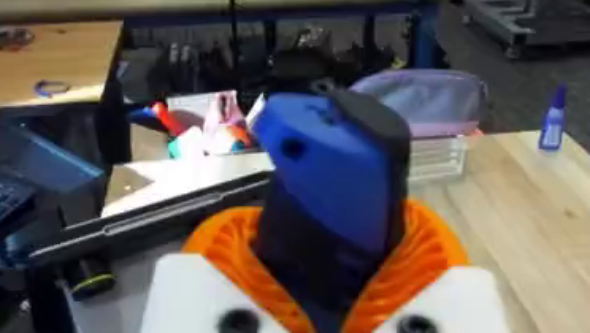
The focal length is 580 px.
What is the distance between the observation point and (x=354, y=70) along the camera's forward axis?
2873mm

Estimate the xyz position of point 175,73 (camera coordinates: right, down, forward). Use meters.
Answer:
(-0.582, -0.454, 2.854)

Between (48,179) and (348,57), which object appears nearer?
(48,179)

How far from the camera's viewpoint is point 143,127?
4.073ft

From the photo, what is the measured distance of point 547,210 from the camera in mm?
805

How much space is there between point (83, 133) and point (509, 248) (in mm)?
1219

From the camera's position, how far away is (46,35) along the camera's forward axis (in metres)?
1.786

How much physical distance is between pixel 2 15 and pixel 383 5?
140.7 cm

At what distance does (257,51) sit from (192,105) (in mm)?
2005

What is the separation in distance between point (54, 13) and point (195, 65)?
914 millimetres

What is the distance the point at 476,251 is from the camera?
2.402 ft

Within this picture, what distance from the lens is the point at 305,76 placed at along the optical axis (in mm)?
2805

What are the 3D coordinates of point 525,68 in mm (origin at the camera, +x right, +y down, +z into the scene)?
(1439, -609, 3570)

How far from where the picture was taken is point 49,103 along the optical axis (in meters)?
1.370

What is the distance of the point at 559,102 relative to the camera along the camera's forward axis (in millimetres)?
923

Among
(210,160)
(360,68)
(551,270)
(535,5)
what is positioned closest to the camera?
(551,270)

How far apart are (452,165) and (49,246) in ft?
2.315

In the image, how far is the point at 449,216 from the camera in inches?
31.34

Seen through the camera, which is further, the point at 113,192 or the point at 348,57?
the point at 348,57

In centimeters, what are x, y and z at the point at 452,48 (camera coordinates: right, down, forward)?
(107.6, -80.6, 391.9)

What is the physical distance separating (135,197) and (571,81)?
3235 millimetres

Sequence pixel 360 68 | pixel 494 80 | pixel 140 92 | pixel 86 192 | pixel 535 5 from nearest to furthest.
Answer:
pixel 86 192
pixel 140 92
pixel 360 68
pixel 494 80
pixel 535 5

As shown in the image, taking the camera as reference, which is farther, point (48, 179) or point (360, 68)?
point (360, 68)
